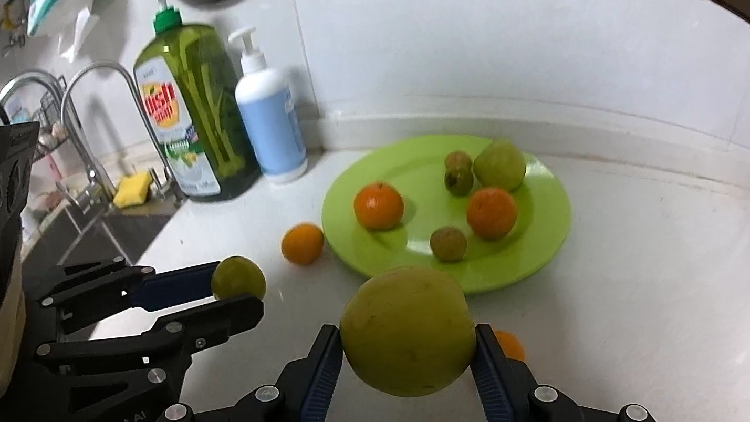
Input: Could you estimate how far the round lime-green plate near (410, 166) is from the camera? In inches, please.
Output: 13.3in.
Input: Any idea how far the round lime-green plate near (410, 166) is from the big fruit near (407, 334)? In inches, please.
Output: 10.4in.
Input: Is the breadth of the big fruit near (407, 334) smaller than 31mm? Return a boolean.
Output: False
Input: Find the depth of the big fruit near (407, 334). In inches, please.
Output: 3.9in.
